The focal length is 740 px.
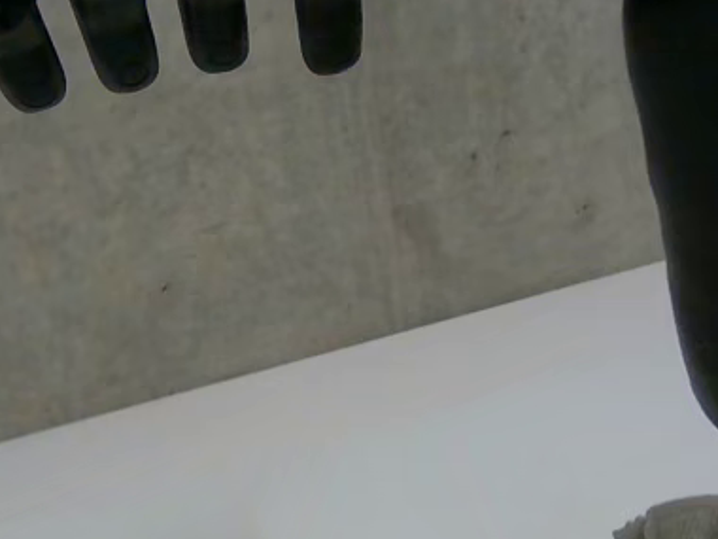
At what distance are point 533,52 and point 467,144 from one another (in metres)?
0.105

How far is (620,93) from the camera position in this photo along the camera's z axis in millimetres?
743

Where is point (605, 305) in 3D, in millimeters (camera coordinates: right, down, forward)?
(240, 35, 725)

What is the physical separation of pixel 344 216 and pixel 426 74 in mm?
148

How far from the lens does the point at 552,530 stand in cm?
46.7

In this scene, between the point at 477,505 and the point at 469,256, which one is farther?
the point at 469,256

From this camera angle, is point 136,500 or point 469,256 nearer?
point 136,500

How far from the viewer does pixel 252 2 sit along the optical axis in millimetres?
627

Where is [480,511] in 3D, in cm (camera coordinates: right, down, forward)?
(8.1, 16.1, 48.8)

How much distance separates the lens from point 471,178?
719 mm

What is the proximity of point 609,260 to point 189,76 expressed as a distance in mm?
459

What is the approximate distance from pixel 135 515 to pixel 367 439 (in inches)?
7.07

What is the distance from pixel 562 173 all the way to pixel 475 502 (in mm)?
375

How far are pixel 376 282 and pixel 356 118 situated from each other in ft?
0.513

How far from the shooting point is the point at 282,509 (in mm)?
509

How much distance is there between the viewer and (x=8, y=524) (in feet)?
1.746

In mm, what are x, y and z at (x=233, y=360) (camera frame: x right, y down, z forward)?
(-118, 86, 696)

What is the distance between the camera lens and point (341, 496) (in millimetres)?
514

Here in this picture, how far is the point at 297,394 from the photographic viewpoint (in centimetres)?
64.2

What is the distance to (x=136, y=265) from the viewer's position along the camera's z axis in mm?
652
